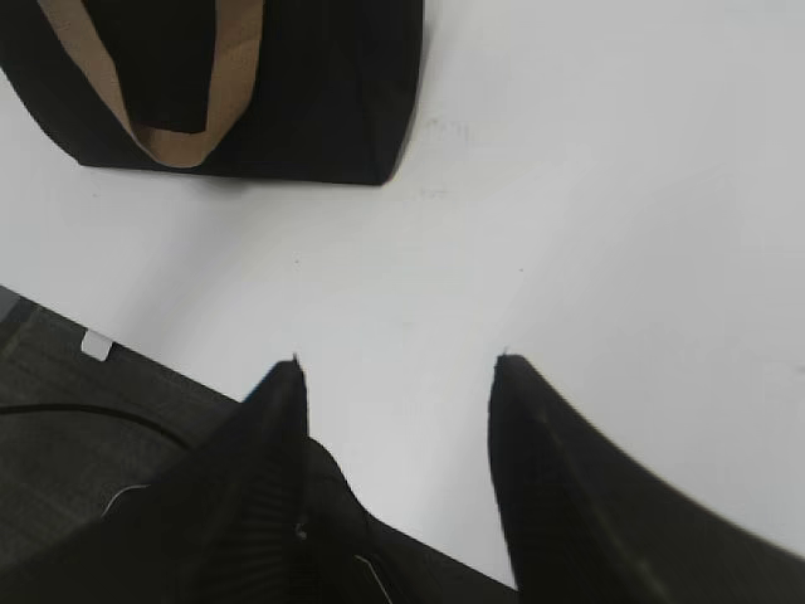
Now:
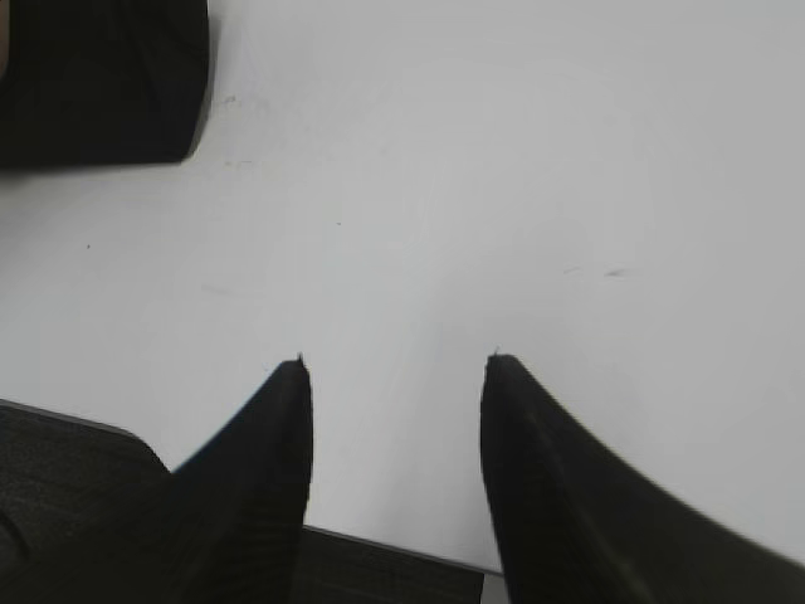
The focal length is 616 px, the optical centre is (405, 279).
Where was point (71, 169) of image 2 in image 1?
[285, 181]
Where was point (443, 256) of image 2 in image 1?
[627, 323]
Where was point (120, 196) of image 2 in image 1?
[326, 215]
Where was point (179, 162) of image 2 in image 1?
[380, 186]
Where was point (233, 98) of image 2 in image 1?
[435, 121]
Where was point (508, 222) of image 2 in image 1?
[704, 295]
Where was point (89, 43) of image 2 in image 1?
[321, 89]
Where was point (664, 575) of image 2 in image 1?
on the gripper
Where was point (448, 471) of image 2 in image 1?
hidden
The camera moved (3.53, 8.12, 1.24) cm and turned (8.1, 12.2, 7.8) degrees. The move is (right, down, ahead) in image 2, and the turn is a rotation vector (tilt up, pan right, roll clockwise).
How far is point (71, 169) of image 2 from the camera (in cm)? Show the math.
In image 1: (285, 181)
Lens distortion: small
Without the rotation = (285, 181) rotated by (-8.1, -12.2, -7.8) degrees = (136, 293)
Shift in y = 293 − 169 = 124 px
Pixels from centre = 293 − 279 = 14 px
Depth = (focal length × move down − pixels from centre × move ahead) / shift = (616 × 8.12 − 14 × 1.24) / 124 = (5001.92 − 17.36) / 124 = 4984.56 / 124 = 40.2 cm
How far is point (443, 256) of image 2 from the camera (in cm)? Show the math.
In image 1: (627, 323)
Lens distortion: small
Without the rotation = (627, 323) rotated by (-8.1, -12.2, -7.8) degrees = (500, 386)
Shift in y = 386 − 256 = 130 px
Pixels from centre = 386 − 279 = 107 px
Depth = (focal length × move down − pixels from centre × move ahead) / shift = (616 × 8.12 − 107 × 1.24) / 130 = (5001.92 − 132.68) / 130 = 4869.24 / 130 = 37.5 cm
